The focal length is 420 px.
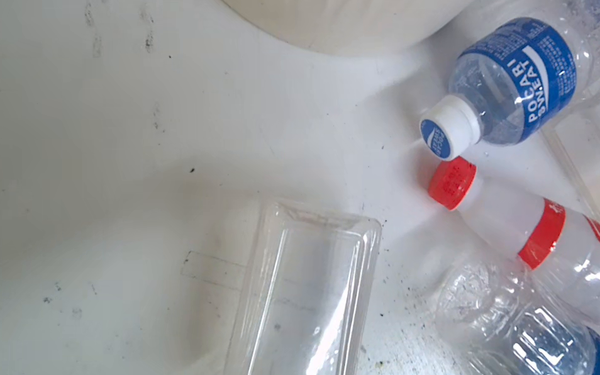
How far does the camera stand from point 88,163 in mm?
234

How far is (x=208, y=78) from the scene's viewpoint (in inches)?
9.69

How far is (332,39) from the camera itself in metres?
0.234

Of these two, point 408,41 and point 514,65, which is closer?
point 514,65

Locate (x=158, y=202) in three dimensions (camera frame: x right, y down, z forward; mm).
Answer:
(-69, 7, 236)

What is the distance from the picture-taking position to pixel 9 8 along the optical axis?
0.776 ft

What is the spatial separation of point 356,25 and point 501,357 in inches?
6.95

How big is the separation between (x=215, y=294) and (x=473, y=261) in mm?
152

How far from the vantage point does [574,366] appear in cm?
19.7

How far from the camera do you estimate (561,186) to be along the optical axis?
0.897 feet

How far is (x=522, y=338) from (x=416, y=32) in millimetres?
165

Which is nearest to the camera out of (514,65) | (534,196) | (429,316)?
(514,65)

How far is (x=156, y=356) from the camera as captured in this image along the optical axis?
0.228 metres

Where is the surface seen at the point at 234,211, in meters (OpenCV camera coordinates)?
(-0.032, 0.012, 0.240)

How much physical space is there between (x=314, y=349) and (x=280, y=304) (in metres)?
0.024

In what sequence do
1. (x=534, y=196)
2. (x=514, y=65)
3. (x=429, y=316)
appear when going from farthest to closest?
(x=429, y=316) → (x=534, y=196) → (x=514, y=65)

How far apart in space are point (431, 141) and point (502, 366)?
0.392 feet

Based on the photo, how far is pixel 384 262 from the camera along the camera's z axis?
9.83 inches

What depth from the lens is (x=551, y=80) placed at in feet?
0.689

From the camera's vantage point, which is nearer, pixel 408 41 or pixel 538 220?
pixel 538 220

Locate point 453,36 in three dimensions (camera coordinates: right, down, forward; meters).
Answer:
(0.106, -0.097, 0.272)

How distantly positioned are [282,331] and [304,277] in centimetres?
2.3

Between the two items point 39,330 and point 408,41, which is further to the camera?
point 408,41
